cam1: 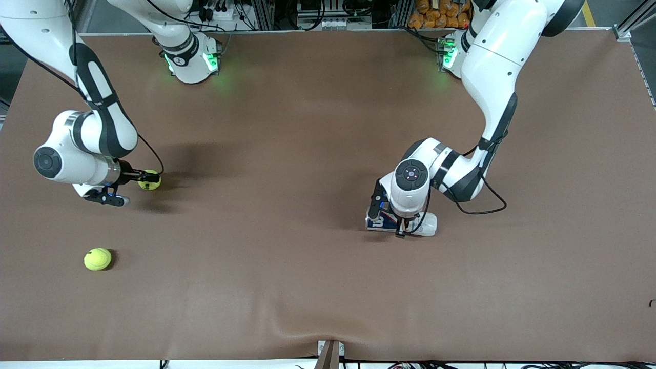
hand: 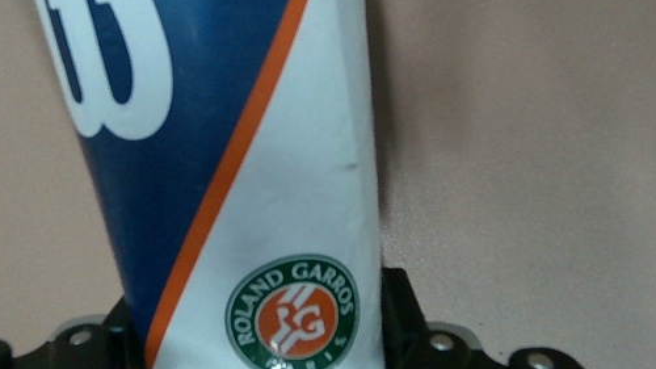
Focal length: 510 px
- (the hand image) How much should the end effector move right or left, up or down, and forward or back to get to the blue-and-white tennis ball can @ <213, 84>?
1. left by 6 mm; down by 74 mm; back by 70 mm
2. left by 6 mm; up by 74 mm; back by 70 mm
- 2
